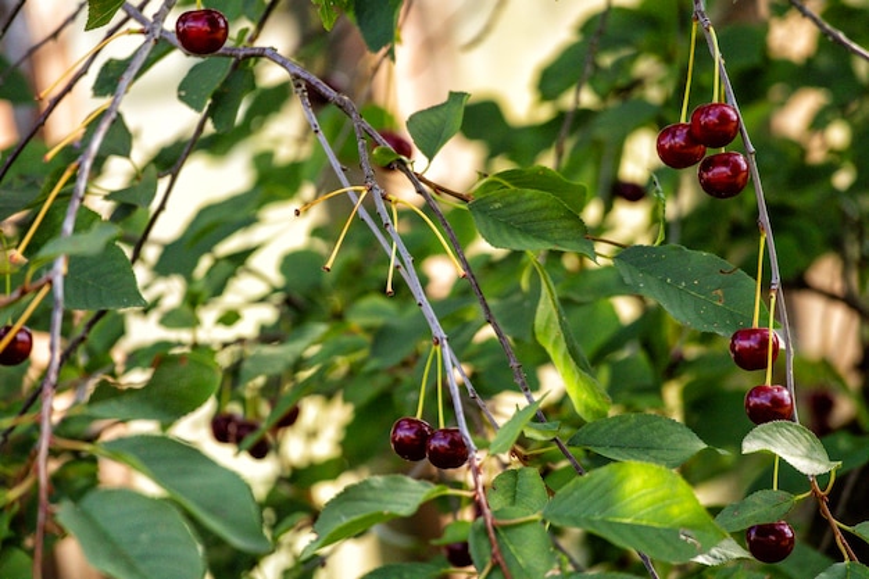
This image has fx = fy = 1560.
How far away does the spot at (487, 211) sit from the point where this was shot?
A) 20.7 in
B) 114.6 in
C) 36.7 in
D) 64.8 in
A

How far back from the lens is the spot at (110, 283)?
A) 86.5 in
B) 179.4 in
C) 41.7 in
D) 20.1 in
D

What is the distance between the camera and the spot at (382, 2)?
A) 15.4 in
B) 23.7 in
B

From this vantage point, how far off is the cherry at (201, 31)?
A) 30.9 in
B) 20.8 in
C) 45.9 in
B

Can you tell me which is farther away, the dark red cherry at (679, 146) or the spot at (171, 408)?
A) the spot at (171, 408)
B) the dark red cherry at (679, 146)
B

Find the distance between the cherry stem at (689, 75) and the dark red cherry at (679, 146).
A) 1.0 in
B) 0.5 in
C) 2.1 in
D) 0.2 in
A

The ripe cherry at (723, 174) to the cherry at (201, 31), how far?
A) 4.2 in
B) 12.6 in
C) 7.3 in
D) 21.6 in
C

How far into the scene is the ripe cherry at (723, 174), counting from the camera?
A) 10.2 in
B) 21.3 in
B

